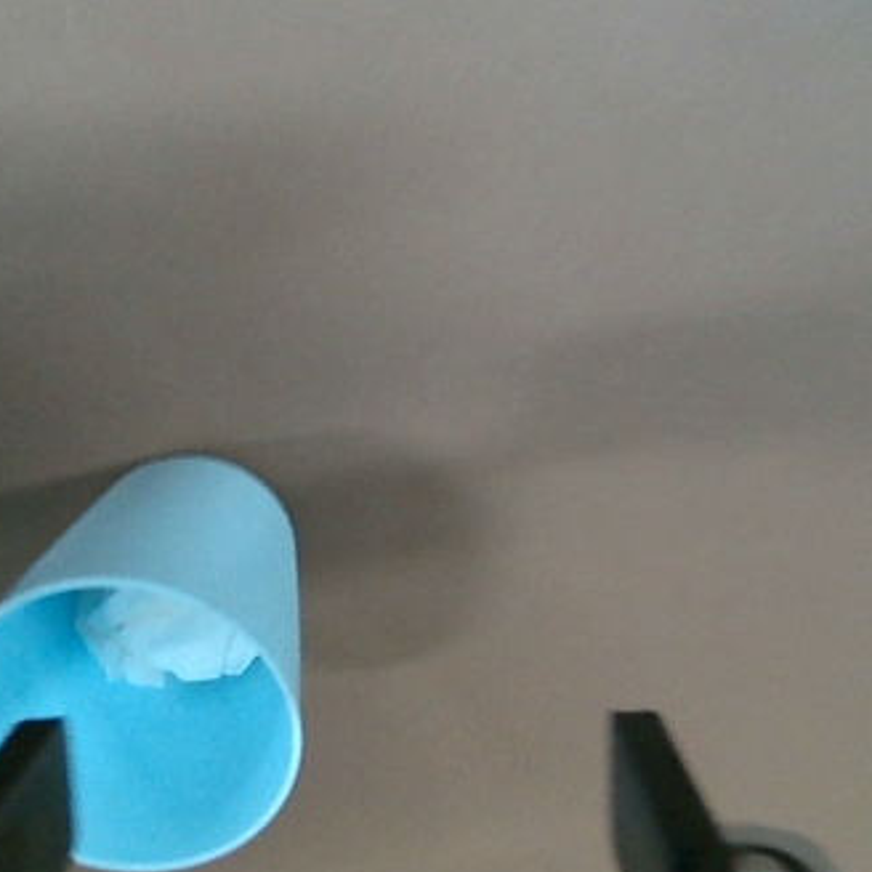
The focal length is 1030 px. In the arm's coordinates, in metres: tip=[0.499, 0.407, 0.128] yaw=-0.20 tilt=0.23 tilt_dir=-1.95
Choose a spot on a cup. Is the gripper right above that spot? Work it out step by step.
Cup: pixel (184, 769)
Where the gripper would land: (388, 419)
Error right in the image ≈ -0.046 m
Error up in the image ≈ -0.063 m
Image right, in the arm's axes = (cos(yaw), sin(yaw)) = (cos(-0.20), sin(-0.20)) = (0.980, -0.199)
Image up, in the arm's axes = (-sin(yaw), cos(yaw)) = (0.199, 0.980)
Move = error right * image right + error up * image up = -0.046 * (0.980, -0.199) + (-0.063) * (0.199, 0.980) = (-0.058, -0.053) m
Goal = tip + move = (0.499, 0.407) + (-0.058, -0.053) = (0.441, 0.354) m
Distance to move = sqrt((-0.058)^2 + (-0.053)^2) = 0.079 m
Lined up (within 0.02 m)? 0.079 >= 0.02, so no
